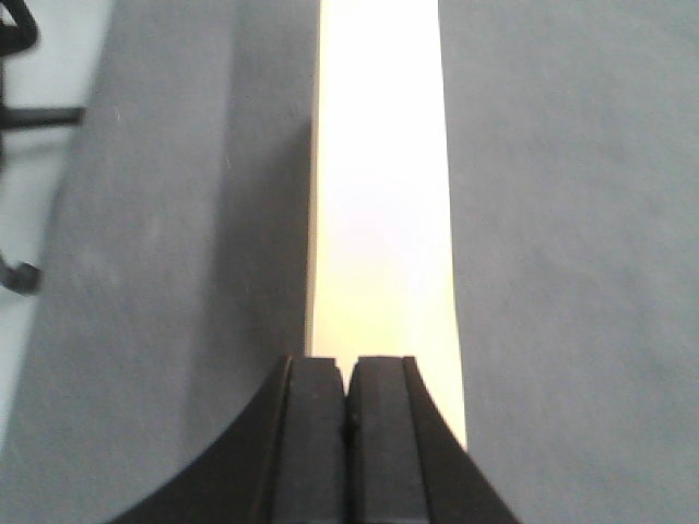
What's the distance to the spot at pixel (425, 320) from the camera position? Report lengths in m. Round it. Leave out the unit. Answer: 0.21
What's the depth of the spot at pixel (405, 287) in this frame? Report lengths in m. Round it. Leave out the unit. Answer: 0.22
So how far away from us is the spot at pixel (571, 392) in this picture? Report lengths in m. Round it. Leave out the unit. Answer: 0.37
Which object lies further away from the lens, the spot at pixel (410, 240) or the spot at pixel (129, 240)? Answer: spot at pixel (129, 240)
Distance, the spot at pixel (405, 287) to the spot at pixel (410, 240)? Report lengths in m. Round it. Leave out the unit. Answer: 0.02
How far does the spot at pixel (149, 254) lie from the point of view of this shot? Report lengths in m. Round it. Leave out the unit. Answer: 0.36
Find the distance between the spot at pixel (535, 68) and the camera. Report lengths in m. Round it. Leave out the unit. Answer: 0.46
